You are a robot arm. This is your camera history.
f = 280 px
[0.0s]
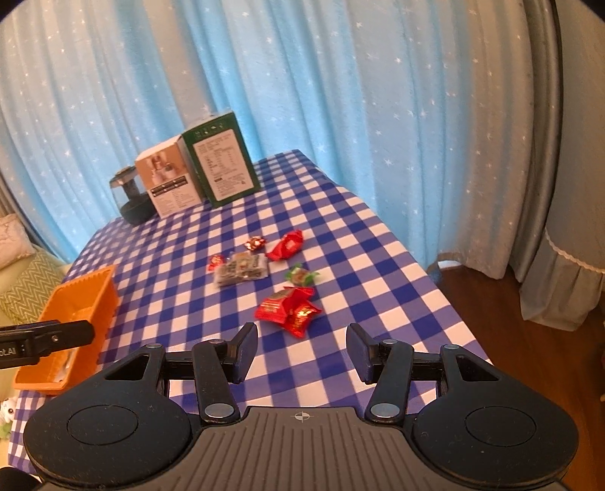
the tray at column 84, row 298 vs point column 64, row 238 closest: The tray at column 84, row 298.
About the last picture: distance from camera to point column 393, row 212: 40.6 inches.
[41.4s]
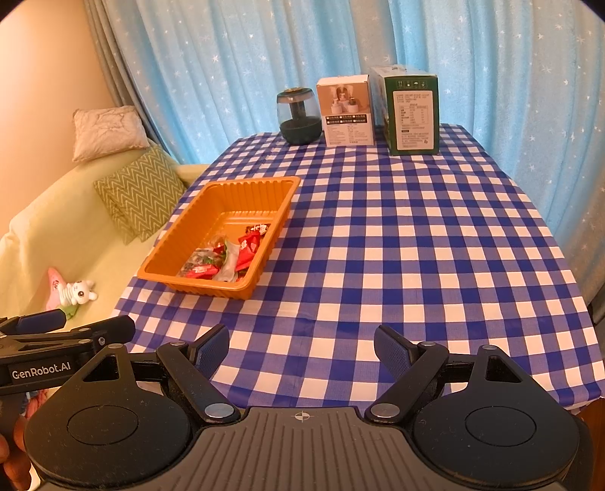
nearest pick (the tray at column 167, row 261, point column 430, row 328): Point column 430, row 328.
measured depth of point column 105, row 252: 48.5 inches.
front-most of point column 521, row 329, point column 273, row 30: Point column 521, row 329.
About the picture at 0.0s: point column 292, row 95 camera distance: 30.2 inches.
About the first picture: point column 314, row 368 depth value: 11.3 inches.
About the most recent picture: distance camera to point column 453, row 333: 12.0 inches.
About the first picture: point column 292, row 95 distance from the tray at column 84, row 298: 31.2 inches.
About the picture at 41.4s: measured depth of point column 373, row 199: 20.9 inches.
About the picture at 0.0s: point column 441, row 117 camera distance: 31.5 inches.
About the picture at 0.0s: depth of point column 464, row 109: 30.9 inches.
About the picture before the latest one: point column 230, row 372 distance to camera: 3.5 inches.
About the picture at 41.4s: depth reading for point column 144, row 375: 3.1 inches.
